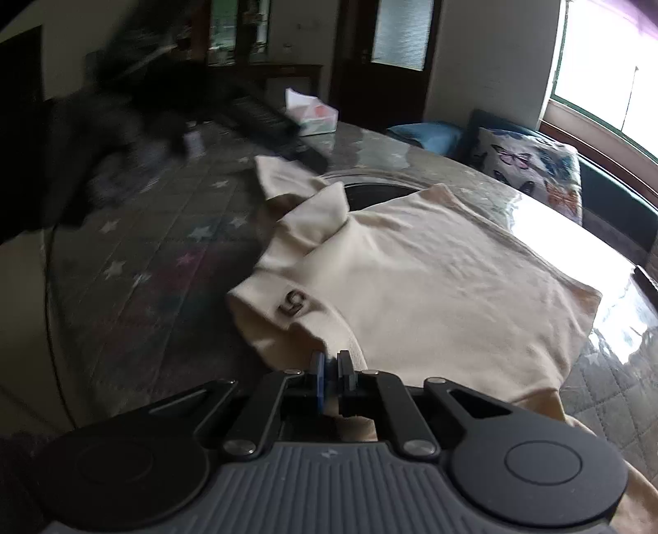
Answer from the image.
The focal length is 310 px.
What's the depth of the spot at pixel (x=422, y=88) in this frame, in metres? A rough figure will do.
1.80 metres

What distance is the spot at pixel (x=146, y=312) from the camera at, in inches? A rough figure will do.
8 inches

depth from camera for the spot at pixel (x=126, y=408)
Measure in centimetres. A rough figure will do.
15 centimetres

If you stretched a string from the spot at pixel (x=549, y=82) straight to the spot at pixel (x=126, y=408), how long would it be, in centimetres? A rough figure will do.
222 centimetres

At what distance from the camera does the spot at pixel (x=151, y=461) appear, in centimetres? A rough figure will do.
5 centimetres

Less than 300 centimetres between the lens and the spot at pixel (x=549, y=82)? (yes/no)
yes

